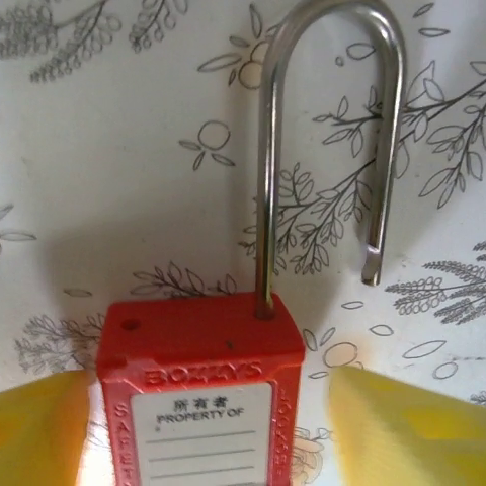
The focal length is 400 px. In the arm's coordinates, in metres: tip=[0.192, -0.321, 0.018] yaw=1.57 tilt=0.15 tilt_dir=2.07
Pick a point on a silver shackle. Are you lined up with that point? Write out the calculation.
Silver shackle: pixel (272, 106)
Where the gripper would land: (210, 388)
Gap right in the picture ≈ 0.013 m
Gap up in the picture ≈ 0.063 m
Picture right, in the arm's axes = (cos(yaw), sin(yaw)) = (cos(1.57), sin(1.57)) = (0.001, 1.000)
Picture up, in the arm's axes = (-sin(yaw), cos(yaw)) = (-1.000, 0.001)
Move = gap right × picture right + gap up × picture up = 0.013 × (0.001, 1.000) + 0.063 × (-1.000, 0.001) = (-0.063, 0.013) m
Goal = tip + move = (0.192, -0.321) + (-0.063, 0.013) = (0.129, -0.308) m
Length of the move = √((-0.063)² + 0.013²) = 0.064 m
Lined up (within 0.02 m)? 0.064 ≥ 0.02, so no
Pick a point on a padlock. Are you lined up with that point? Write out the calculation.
Padlock: pixel (200, 374)
Where the gripper would land: (210, 388)
Gap right in the picture ≈ -0.003 m
Gap up in the picture ≈ 0.019 m
Picture right, in the arm's axes = (cos(yaw), sin(yaw)) = (cos(1.57), sin(1.57)) = (0.001, 1.000)
Picture up, in the arm's axes = (-sin(yaw), cos(yaw)) = (-1.000, 0.001)
Move = gap right × picture right + gap up × picture up = -0.003 × (0.001, 1.000) + 0.019 × (-1.000, 0.001) = (-0.019, -0.003) m
Goal = tip + move = (0.192, -0.321) + (-0.019, -0.003) = (0.173, -0.324) m
Length of the move = √((-0.019)² + (-0.003)²) = 0.019 m
Lined up (within 0.02 m)? 0.019 < 0.02, so yes
